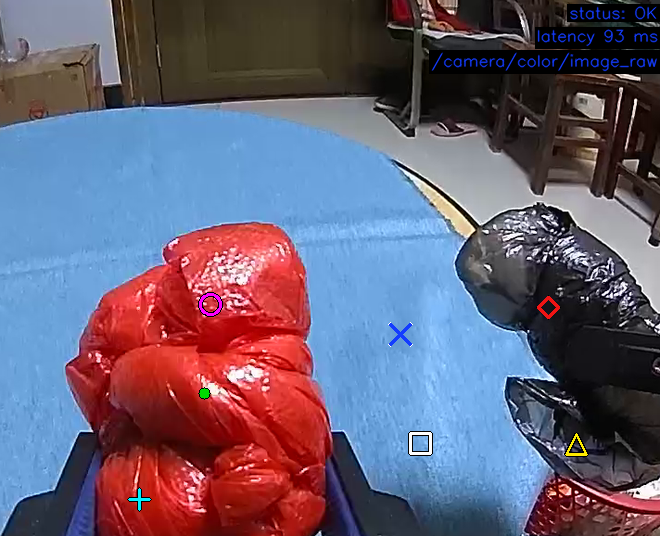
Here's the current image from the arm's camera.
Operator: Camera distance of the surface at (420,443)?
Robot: 32.3cm
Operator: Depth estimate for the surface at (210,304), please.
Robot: 10.2cm
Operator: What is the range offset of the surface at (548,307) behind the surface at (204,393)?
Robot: 11.3cm
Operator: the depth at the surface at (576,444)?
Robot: 19.1cm
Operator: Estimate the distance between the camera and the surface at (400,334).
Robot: 40.3cm
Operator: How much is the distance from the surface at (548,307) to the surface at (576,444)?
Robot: 5.2cm
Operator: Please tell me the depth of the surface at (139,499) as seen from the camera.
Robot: 8.7cm
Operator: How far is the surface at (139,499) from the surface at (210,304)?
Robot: 3.7cm
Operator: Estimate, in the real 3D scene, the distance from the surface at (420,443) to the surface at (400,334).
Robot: 9.7cm
